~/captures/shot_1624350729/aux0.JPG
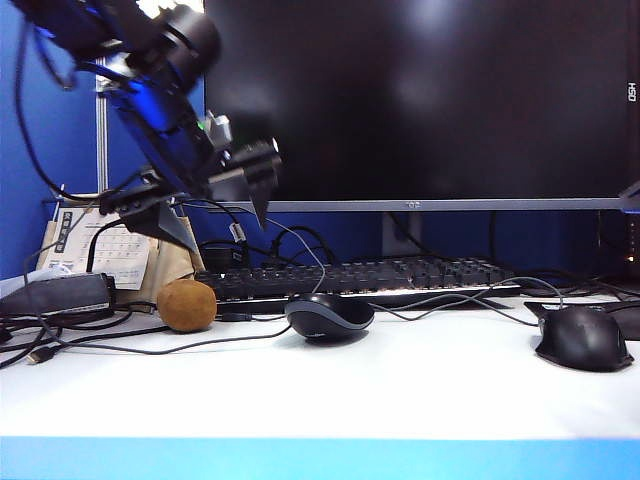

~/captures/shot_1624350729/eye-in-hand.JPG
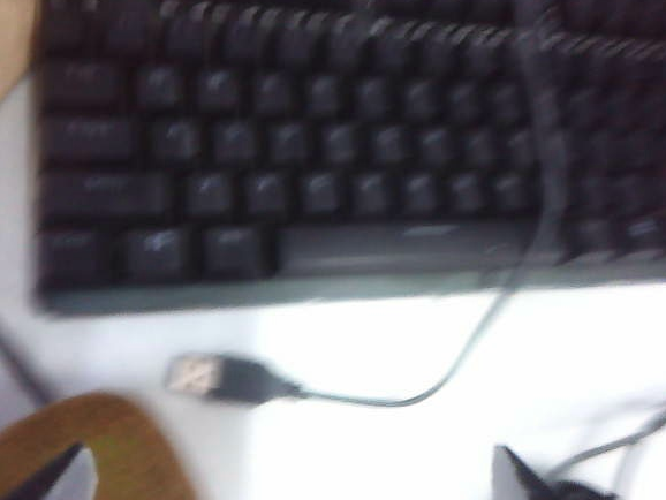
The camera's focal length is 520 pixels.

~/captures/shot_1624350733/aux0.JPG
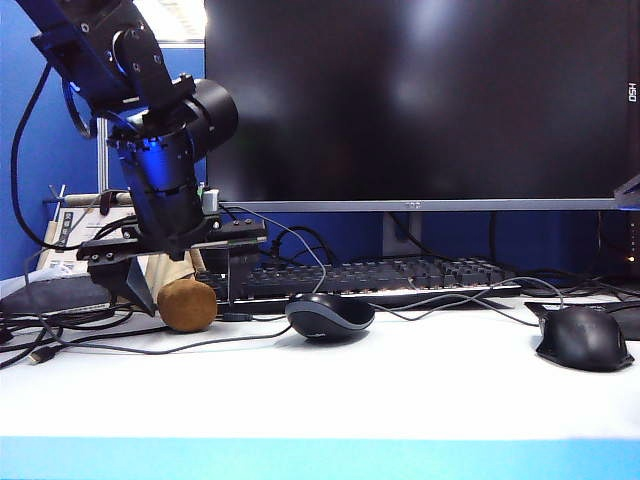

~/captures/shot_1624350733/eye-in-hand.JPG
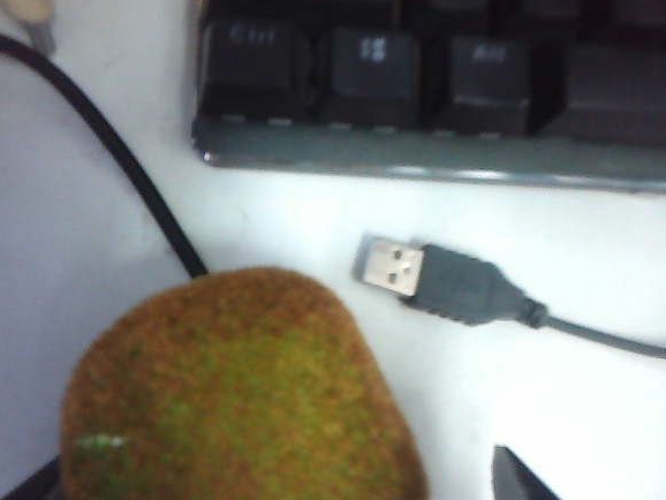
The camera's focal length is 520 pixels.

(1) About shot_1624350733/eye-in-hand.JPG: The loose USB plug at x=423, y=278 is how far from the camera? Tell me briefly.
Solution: Somewhere near 4.9 in.
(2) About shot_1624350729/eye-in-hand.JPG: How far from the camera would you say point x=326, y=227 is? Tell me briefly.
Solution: 7.1 in, roughly.
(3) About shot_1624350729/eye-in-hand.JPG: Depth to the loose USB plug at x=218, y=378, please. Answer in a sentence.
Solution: The camera is 7.3 in from the loose USB plug at x=218, y=378.
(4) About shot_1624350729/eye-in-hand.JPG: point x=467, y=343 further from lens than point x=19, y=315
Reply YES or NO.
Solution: YES
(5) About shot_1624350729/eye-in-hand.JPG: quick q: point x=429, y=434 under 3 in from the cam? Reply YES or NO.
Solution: NO
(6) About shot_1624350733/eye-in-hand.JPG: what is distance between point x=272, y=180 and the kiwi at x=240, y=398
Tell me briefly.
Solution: ~2.5 in
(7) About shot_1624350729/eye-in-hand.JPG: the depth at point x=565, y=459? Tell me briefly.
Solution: Roughly 8.6 in.
